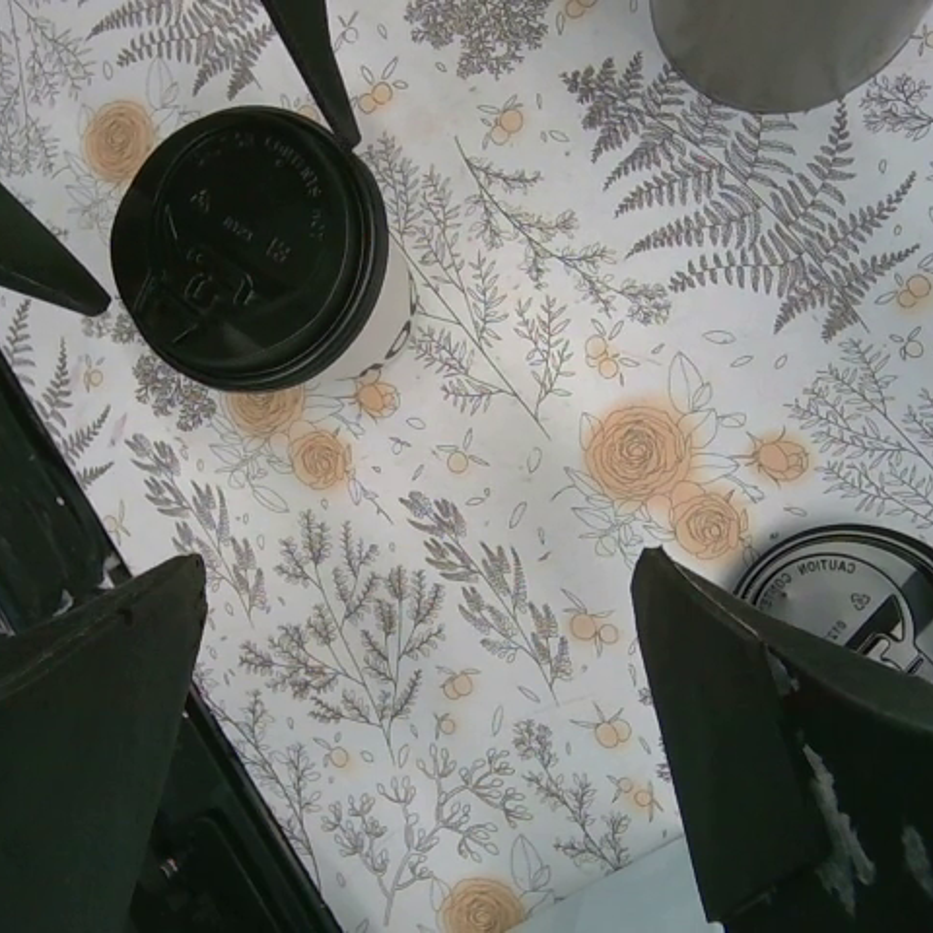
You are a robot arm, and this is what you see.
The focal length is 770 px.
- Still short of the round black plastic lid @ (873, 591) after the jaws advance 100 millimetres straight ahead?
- no
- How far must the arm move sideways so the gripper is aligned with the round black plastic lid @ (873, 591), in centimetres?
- It's 17.6 centimetres right.
